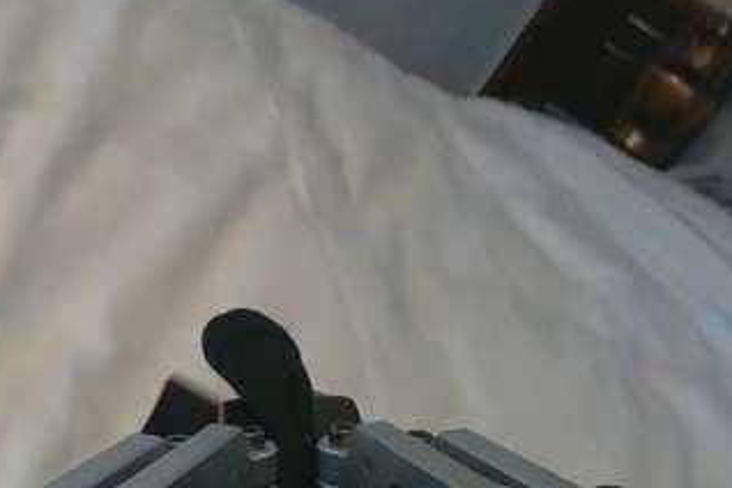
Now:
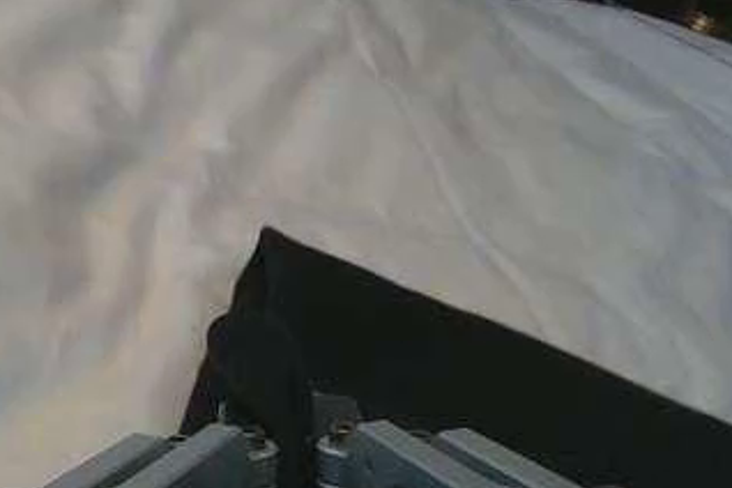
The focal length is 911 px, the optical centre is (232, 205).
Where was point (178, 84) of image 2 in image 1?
[60, 232]
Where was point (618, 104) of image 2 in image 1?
[562, 252]
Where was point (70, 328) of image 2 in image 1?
out of view
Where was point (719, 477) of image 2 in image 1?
out of view
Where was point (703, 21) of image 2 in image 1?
[635, 138]
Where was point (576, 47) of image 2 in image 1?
[522, 172]
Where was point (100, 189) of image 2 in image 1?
out of view
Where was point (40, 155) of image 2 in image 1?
out of view
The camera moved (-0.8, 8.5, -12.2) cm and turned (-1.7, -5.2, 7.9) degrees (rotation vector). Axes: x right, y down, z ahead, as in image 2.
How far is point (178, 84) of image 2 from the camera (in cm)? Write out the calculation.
Same point in image 1: (60, 232)
Lens distortion: small
With the camera's turn undone = (60, 232) rotated by (1.7, 5.2, -7.9) degrees = (148, 222)
Shift in y = 222 - 84 = 138 px
Pixels from centre = 222 - 205 = 17 px
Depth = (focal length · move down - pixels from centre · move ahead) / shift = (911 · 8.5 - 17 · (-12.2)) / 138 = (7743.5 - (-207.4)) / 138 = 7950.9 / 138 = 57.6 cm
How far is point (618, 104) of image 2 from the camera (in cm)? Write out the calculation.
Same point in image 1: (562, 252)
Lens distortion: small
With the camera's turn undone = (562, 252) rotated by (1.7, 5.2, -7.9) degrees = (660, 173)
Shift in y = 173 - 104 = 69 px
Pixels from centre = 173 - 205 = -32 px
Depth = (focal length · move down - pixels from centre · move ahead) / shift = (911 · 8.5 - (-32) · (-12.2)) / 69 = (7743.5 - 390.4) / 69 = 7353.1 / 69 = 106.6 cm
